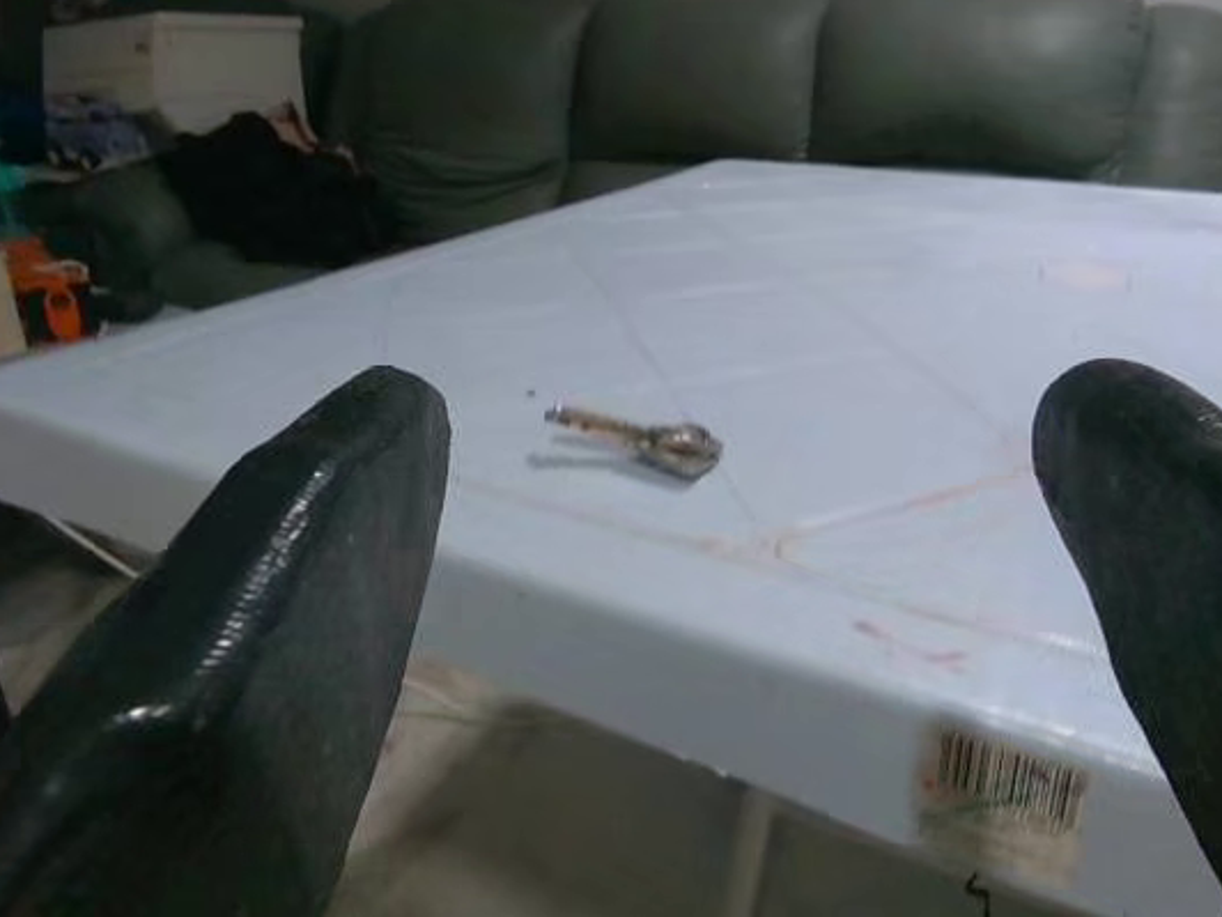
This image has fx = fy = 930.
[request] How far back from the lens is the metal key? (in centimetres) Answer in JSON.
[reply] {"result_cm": 29.3}
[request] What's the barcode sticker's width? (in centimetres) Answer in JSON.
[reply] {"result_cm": 3.1}
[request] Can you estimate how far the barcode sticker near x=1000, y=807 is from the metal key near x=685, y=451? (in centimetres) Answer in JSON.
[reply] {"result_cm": 14.0}
